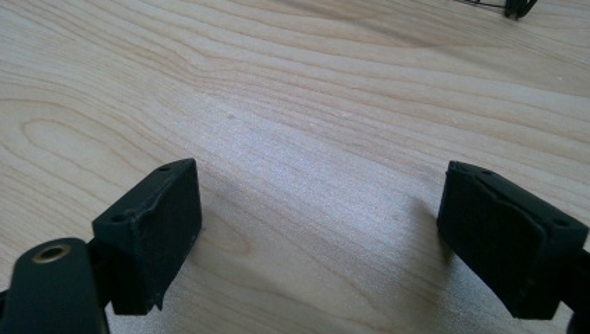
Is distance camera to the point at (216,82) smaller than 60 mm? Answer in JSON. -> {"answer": false}
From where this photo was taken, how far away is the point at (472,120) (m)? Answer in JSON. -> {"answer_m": 0.12}
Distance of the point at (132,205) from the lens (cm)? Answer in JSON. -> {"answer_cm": 6}
